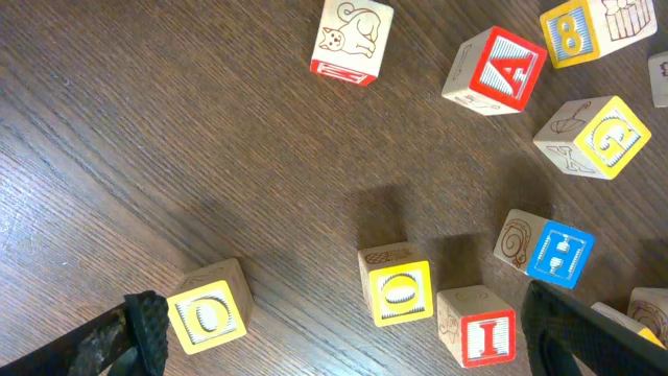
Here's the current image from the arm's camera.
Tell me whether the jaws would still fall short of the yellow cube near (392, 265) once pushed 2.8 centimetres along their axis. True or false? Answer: True
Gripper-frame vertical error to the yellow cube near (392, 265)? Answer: Down 3.4 centimetres
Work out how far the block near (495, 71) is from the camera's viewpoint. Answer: ~15.8 centimetres
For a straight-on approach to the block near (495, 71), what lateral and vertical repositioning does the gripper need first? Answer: Right 7.6 centimetres / up 5.2 centimetres
